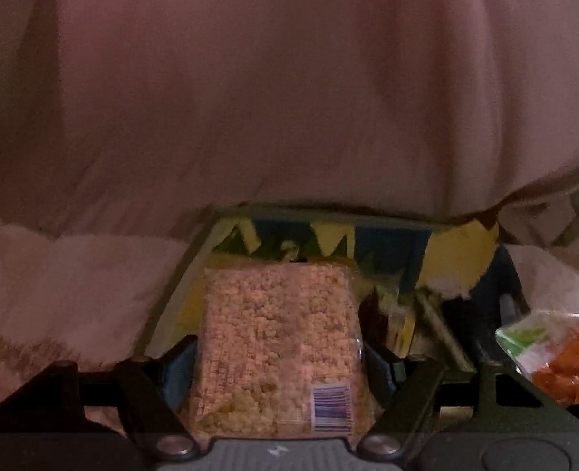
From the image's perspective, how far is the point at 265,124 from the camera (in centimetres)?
48.1

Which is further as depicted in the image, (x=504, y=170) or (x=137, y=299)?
(x=504, y=170)

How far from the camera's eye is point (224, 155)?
507mm

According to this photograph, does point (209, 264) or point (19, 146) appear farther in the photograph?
point (19, 146)

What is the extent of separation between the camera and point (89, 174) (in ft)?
1.77

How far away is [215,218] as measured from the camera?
1.462 feet

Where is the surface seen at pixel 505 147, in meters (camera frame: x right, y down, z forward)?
(0.267, -0.112, 0.368)

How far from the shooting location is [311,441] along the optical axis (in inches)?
2.35

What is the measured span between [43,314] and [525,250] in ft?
1.92

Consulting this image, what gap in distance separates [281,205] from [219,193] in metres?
0.10

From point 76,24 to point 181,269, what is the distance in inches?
15.79

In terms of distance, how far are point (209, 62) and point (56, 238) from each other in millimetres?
324

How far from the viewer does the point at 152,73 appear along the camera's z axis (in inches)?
17.69

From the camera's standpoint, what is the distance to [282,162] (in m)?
0.48

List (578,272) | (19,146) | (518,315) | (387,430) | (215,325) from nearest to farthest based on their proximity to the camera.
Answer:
(387,430), (215,325), (518,315), (578,272), (19,146)

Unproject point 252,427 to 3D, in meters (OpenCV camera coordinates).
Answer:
(-0.011, 0.058, 0.096)

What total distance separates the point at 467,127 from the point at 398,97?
9.5 centimetres

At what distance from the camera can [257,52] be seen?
0.44 metres

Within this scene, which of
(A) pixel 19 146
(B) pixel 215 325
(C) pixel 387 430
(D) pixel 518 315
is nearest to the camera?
(C) pixel 387 430

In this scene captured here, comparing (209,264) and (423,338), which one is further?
(209,264)

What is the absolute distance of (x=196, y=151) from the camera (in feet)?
1.68

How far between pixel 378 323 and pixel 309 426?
0.20 meters

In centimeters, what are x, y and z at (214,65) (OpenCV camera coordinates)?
(-10.4, -24.1, 45.1)
